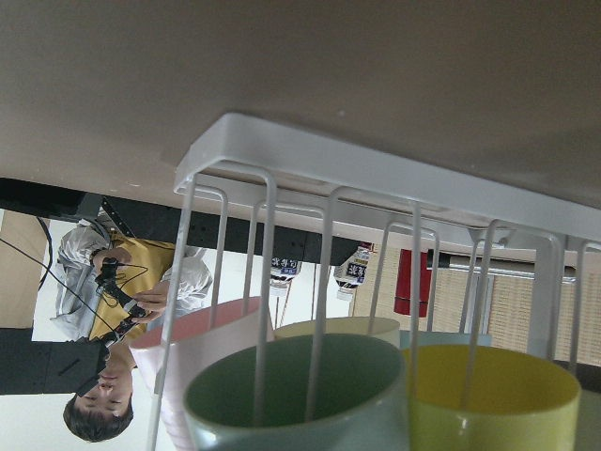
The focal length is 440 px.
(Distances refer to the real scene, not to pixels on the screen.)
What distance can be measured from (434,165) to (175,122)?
93mm

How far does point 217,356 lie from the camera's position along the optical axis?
0.205 m

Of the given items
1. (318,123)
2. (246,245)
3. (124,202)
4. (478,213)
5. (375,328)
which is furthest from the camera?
(246,245)

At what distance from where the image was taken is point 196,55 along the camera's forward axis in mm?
94

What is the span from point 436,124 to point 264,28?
0.056 metres

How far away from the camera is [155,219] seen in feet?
1.823

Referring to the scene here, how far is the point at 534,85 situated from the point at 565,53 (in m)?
0.013

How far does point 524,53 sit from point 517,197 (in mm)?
111

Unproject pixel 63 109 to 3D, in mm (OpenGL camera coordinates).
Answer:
(-84, 42, -155)

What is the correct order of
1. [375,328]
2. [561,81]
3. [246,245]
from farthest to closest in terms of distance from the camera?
1. [246,245]
2. [375,328]
3. [561,81]

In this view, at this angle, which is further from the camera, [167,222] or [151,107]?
[167,222]

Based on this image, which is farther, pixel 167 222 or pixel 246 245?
pixel 246 245

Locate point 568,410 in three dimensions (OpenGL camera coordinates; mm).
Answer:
(88, -60, -143)

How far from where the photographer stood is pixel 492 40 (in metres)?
0.071

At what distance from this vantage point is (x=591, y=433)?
168 millimetres

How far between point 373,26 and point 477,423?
124 mm

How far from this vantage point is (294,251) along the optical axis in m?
0.654

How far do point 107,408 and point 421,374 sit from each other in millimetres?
1506

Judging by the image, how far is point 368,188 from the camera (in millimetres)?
146

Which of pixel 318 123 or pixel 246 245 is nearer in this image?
pixel 318 123

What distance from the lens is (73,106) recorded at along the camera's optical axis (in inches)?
5.92

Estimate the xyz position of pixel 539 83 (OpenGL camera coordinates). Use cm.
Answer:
(4.5, 2.8, -8.3)

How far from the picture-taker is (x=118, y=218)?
0.541m
